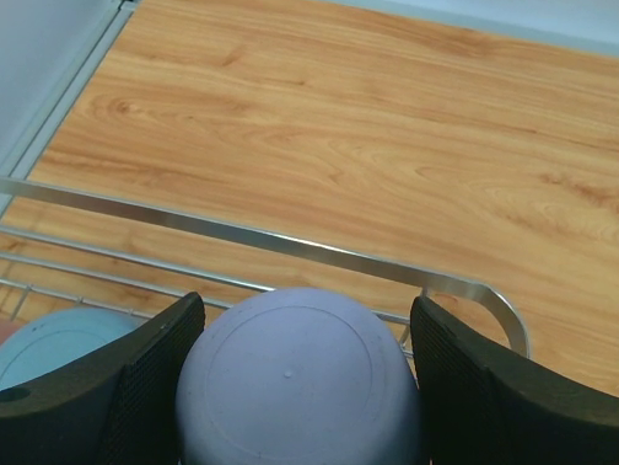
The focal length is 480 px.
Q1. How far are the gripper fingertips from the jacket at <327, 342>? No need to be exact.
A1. I can't find the jacket in this picture.

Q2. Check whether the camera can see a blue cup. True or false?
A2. true

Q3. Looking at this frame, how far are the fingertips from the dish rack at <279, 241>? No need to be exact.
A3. 37 mm

